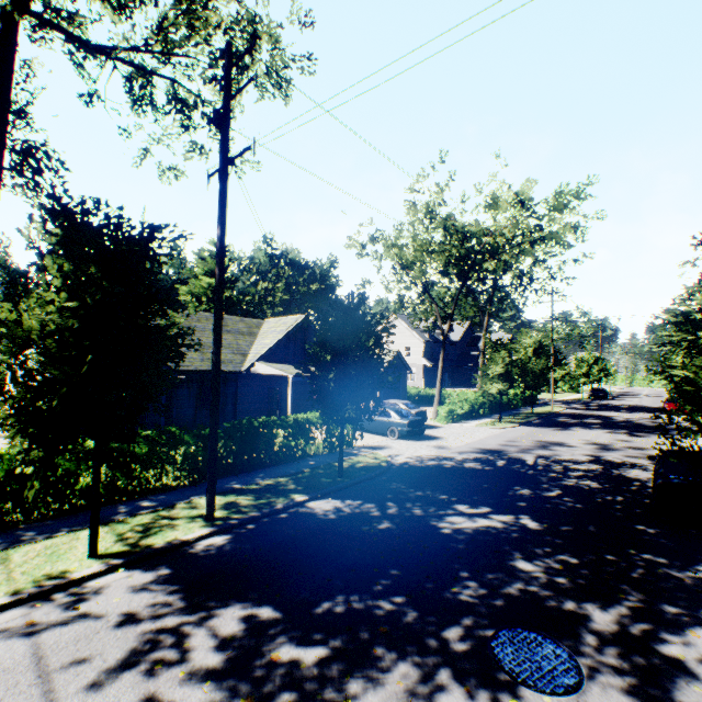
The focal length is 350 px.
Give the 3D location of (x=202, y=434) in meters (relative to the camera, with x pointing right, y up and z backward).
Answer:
(-4.75, -2.68, -11.22)

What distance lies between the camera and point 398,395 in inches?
1479

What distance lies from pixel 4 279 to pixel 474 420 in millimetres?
78336

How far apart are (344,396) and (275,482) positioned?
3642mm

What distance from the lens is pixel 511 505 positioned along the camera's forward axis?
33.6ft

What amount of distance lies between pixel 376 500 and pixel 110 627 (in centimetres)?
674

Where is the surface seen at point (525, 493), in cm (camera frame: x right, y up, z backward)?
(560, -455, -1124)

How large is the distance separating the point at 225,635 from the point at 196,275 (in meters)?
62.4

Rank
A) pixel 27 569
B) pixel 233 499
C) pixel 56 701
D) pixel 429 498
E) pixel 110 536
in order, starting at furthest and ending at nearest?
1. pixel 429 498
2. pixel 233 499
3. pixel 110 536
4. pixel 27 569
5. pixel 56 701

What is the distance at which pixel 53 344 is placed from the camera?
18.9 ft

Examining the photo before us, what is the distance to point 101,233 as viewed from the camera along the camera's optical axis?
20.8 ft

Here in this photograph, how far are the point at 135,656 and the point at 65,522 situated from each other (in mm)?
5256

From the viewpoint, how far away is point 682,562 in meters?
7.40

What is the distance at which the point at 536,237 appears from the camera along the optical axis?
75.6 feet

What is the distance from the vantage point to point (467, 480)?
1229 cm

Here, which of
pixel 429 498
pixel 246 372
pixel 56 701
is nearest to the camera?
pixel 56 701

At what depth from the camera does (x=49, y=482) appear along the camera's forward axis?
27.8ft

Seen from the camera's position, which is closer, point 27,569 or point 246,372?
point 27,569

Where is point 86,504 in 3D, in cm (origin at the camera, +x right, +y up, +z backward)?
(-678, -392, -898)

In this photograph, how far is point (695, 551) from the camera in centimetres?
787

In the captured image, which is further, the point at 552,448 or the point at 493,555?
the point at 552,448

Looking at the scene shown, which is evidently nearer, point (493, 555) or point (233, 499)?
point (493, 555)

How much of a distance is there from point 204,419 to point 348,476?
13086 mm
